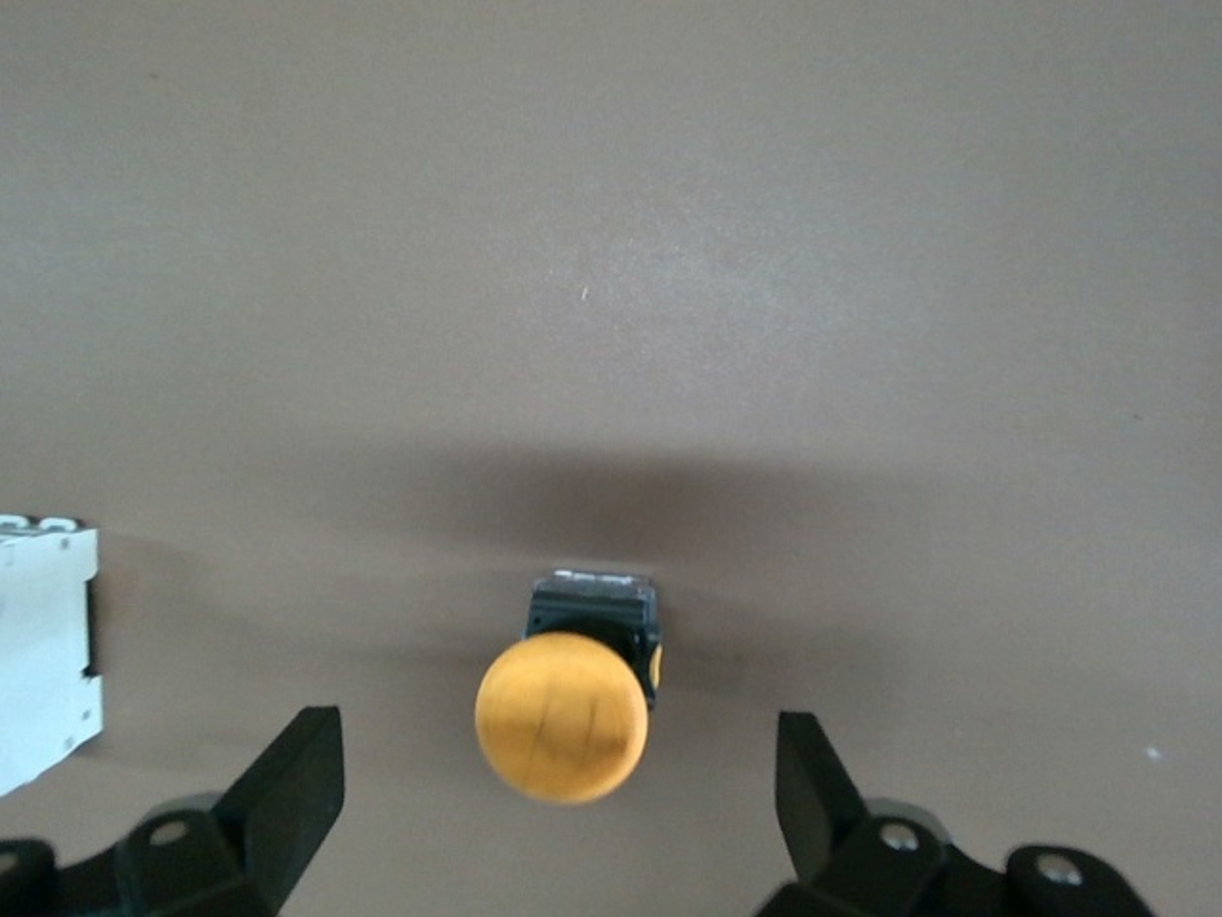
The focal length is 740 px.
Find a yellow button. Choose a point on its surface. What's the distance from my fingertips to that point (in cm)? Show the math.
Where the fingertips would meet: at (567, 730), depth ~ 16.4 cm
Yellow button: at (562, 717), depth ~ 16.5 cm
Forward = object depth - fingertip depth = 16.5 - 16.4 = 0.1 cm
Right of the fingertips ~ -0.1 cm
Down from the fingertips ~ -0.3 cm
Total distance = sqrt(forward**2 + right**2 + down**2) = sqrt(0.1**2 + (-0.1)**2 + (-0.3)**2) = 0.3 cm
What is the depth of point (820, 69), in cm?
21.8
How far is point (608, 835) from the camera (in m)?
0.250
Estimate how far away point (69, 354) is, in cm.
24.5
